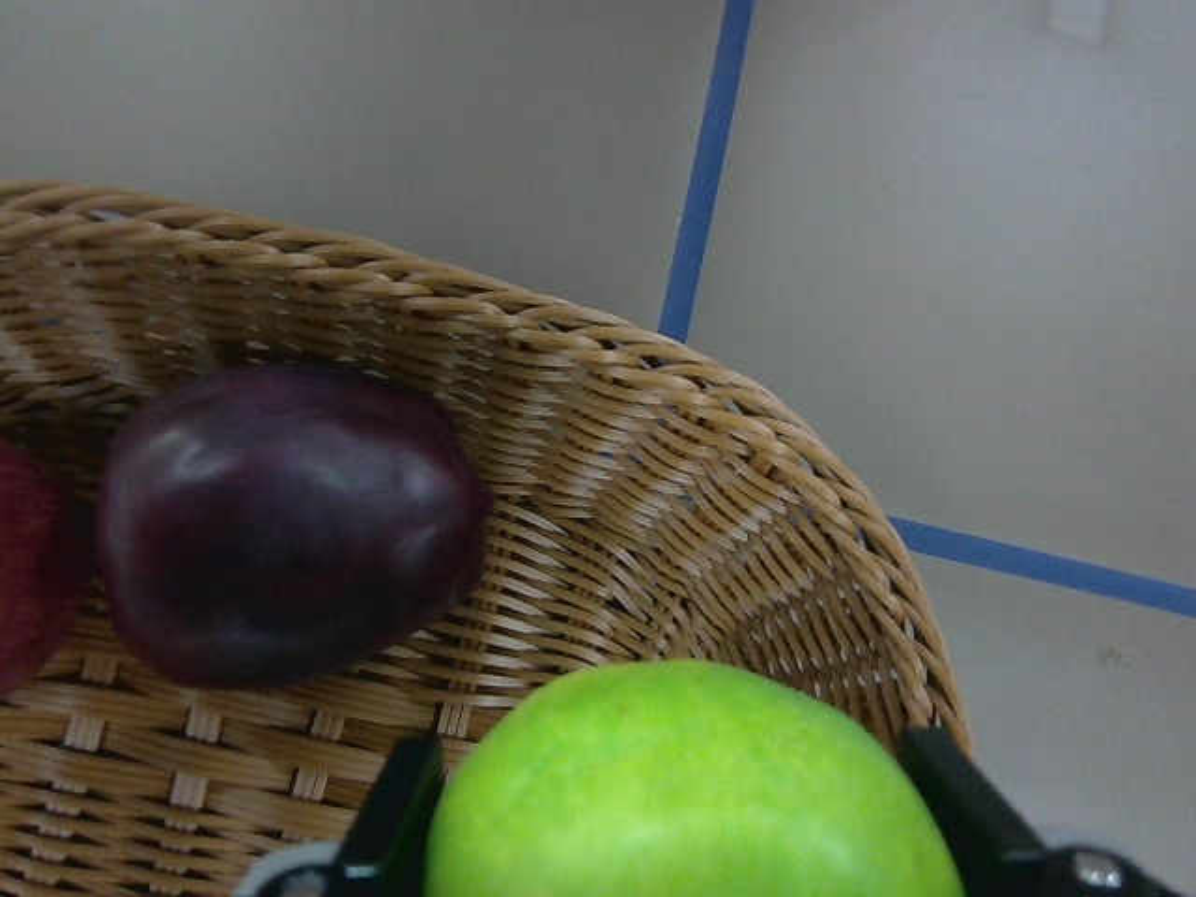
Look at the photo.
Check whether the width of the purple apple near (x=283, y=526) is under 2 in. No
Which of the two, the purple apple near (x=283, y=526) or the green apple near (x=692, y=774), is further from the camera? I'd go with the purple apple.
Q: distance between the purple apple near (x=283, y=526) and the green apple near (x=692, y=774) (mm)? 109 mm
